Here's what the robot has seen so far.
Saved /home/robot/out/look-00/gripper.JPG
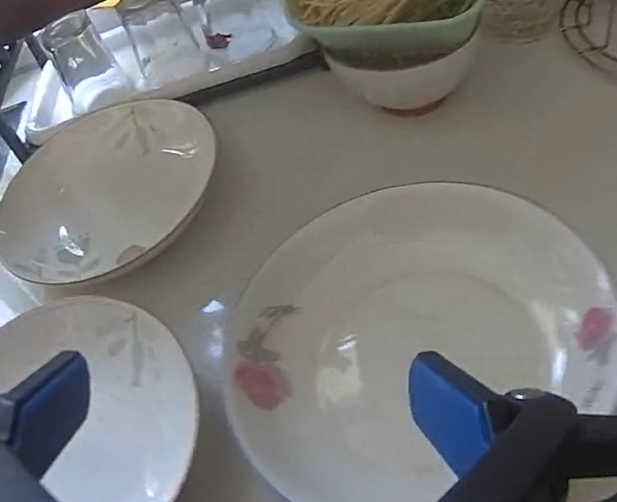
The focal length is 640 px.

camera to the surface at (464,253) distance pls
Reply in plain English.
The picture puts the surface at (464,253) at a depth of 35.5 cm.
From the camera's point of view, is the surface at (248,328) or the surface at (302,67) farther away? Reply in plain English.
Of the surface at (302,67) and the surface at (248,328), the one sitting further away is the surface at (302,67).
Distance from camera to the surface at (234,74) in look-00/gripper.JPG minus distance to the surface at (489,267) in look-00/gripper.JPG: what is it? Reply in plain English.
The depth gap between the surface at (489,267) in look-00/gripper.JPG and the farther surface at (234,74) in look-00/gripper.JPG is 16.9 cm.
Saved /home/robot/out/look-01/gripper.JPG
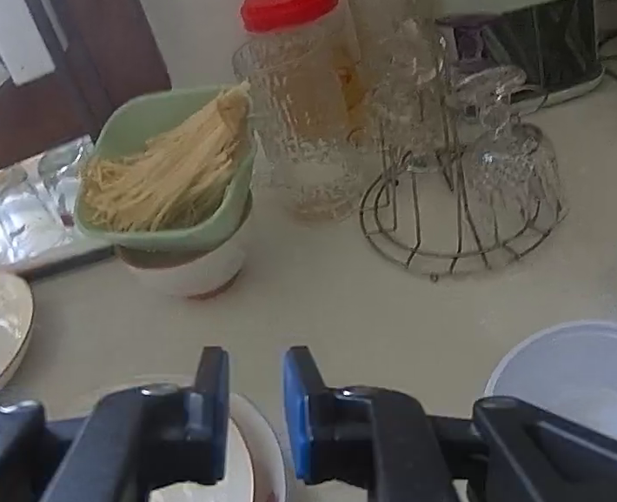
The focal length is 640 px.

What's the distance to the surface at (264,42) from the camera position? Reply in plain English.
The range from the camera to the surface at (264,42) is 55.2 cm.
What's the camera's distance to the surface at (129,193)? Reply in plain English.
The depth of the surface at (129,193) is 46.7 cm.
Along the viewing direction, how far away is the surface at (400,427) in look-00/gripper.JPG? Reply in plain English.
In camera coordinates, the surface at (400,427) in look-00/gripper.JPG has a depth of 31.1 cm.
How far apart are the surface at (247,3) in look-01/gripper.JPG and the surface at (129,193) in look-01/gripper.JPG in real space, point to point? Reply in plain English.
Measured point to point, the surface at (247,3) in look-01/gripper.JPG and the surface at (129,193) in look-01/gripper.JPG are 22.7 cm apart.
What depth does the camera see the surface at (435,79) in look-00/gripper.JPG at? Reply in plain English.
The surface at (435,79) in look-00/gripper.JPG has a depth from the camera of 40.5 cm.
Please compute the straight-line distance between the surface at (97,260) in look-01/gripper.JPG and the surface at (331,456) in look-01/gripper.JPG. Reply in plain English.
Measured point to point, the surface at (97,260) in look-01/gripper.JPG and the surface at (331,456) in look-01/gripper.JPG are 54.6 cm apart.
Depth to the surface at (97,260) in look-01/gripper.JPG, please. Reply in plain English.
The z-distance from the camera to the surface at (97,260) in look-01/gripper.JPG is 59.9 cm.
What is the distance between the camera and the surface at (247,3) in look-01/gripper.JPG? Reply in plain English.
Measured from the camera, the surface at (247,3) in look-01/gripper.JPG is 56.5 cm away.
